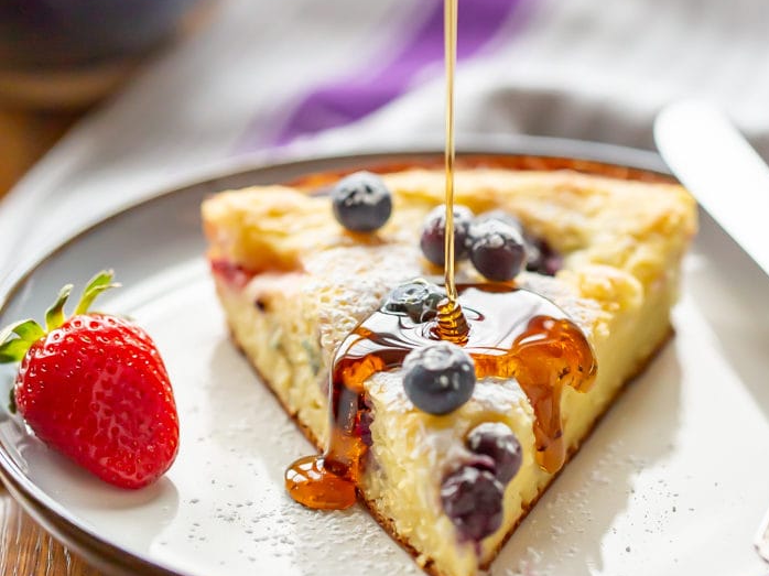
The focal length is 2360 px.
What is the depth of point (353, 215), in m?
0.539
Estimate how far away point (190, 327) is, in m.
0.548
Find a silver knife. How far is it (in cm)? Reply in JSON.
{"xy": [744, 200], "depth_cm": 57.2}
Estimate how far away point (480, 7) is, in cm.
74.6
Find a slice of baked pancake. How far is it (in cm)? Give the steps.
Location: (508, 343)
Edges: (253, 367), (674, 300)
Size in the image = √((674 − 253)² + (367 − 300)²) = 426 px
Real size ≈ 9.3 cm
Depth = focal length × real size / size in the image = 2360 × 9.3 / 426 = 51.5 cm
